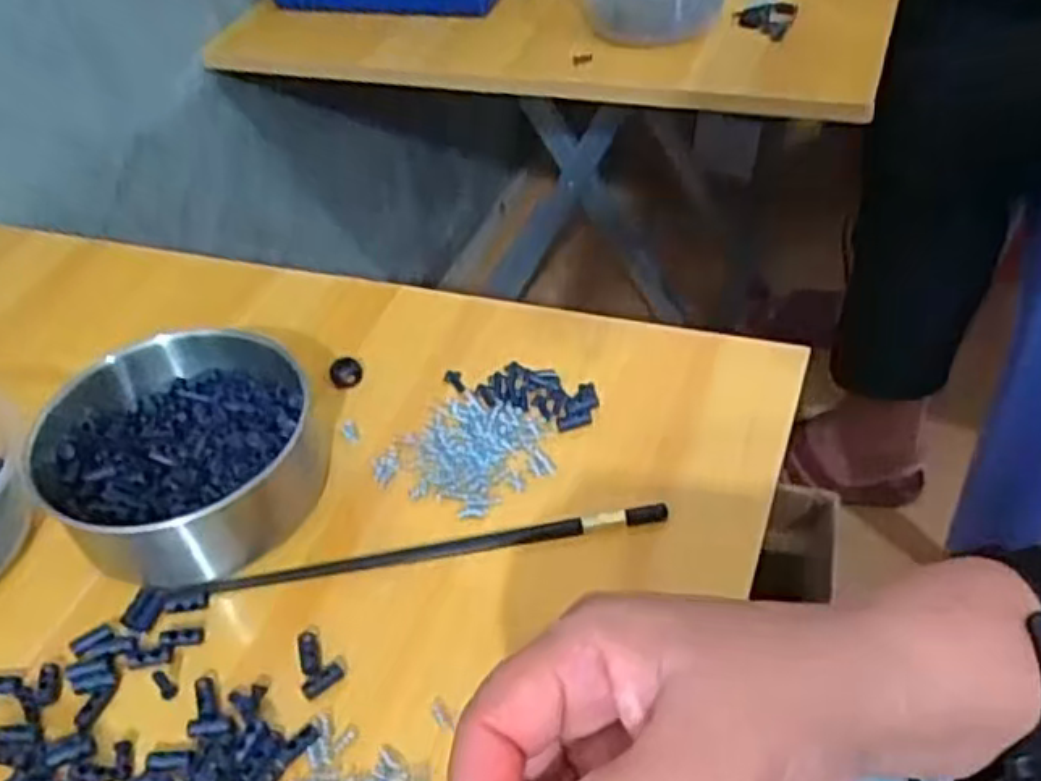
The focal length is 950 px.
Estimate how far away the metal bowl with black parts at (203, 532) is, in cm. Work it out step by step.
Edges: (26, 457), (330, 457)
True span ≈ 14.7 cm
Apparent span = 330 - 26 = 304 px
Depth = focal length × true span / apparent span = 950 × 14.7 / 304 = 45.9 cm
